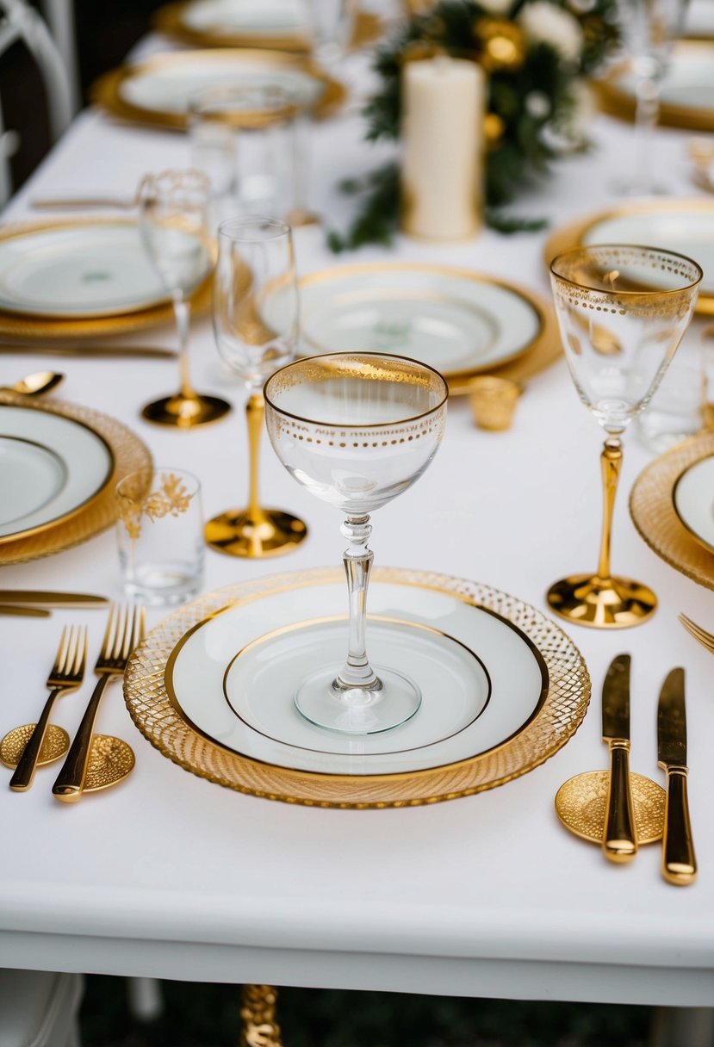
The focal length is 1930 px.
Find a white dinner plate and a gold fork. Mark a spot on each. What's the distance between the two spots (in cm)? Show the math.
White dinner plate: pixel (400, 638), depth ≈ 133.5 cm
Gold fork: pixel (105, 669), depth ≈ 135.1 cm
Difference across the image ≈ 20.7 cm
Depth difference = 135.1 − 133.5 = 1.6 cm
Distance = √(difference across the image² + depth difference²) = √(20.7² + 1.6²) = 20.8 cm
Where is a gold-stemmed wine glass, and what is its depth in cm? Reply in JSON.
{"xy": [617, 386], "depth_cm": 141.7}
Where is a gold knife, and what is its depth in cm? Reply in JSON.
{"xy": [676, 782], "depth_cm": 124.0}
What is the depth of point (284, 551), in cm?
151.3
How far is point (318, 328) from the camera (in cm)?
187.7
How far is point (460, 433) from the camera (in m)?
1.719
